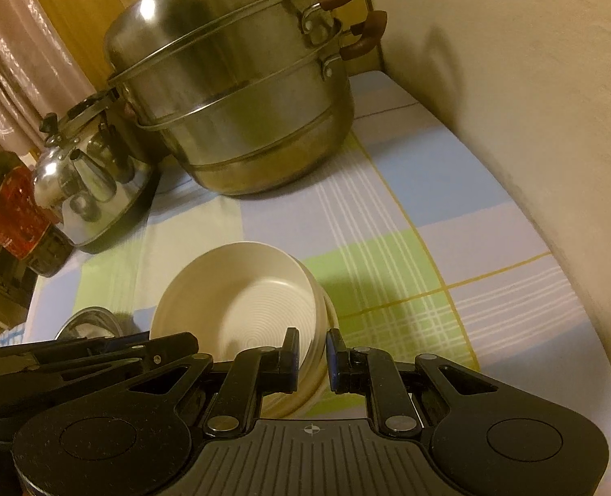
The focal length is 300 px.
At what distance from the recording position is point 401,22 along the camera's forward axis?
13.64 inches

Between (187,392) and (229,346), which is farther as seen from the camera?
(229,346)

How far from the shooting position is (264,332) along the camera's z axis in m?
0.187

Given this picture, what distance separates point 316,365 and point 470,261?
0.187 metres

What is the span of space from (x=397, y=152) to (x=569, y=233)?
226mm

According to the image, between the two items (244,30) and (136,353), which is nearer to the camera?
(136,353)

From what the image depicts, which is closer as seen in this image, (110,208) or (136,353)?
(136,353)

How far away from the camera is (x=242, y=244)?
18.4cm

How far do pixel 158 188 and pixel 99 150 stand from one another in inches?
5.48

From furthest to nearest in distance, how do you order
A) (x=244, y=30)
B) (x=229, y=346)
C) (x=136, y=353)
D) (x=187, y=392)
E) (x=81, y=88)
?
(x=81, y=88)
(x=244, y=30)
(x=229, y=346)
(x=136, y=353)
(x=187, y=392)

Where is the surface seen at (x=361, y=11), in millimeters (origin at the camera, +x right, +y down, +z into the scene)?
(96, -420, 407)

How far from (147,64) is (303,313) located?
0.269 meters

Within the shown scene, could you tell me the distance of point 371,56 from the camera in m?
0.487

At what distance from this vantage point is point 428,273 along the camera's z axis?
10.06 inches

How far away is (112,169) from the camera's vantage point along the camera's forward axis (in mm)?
391

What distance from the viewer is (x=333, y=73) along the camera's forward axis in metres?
0.290

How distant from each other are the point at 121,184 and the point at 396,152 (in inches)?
16.23

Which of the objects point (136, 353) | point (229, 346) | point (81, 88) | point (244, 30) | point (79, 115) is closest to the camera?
point (136, 353)

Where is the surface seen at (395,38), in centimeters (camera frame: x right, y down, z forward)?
(14.5, -34.8, 39.7)

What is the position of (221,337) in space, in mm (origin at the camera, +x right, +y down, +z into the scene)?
(-57, 61, 196)

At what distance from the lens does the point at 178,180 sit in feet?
1.582

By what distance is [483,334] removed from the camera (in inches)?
8.21

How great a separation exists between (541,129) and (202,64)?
0.310 m
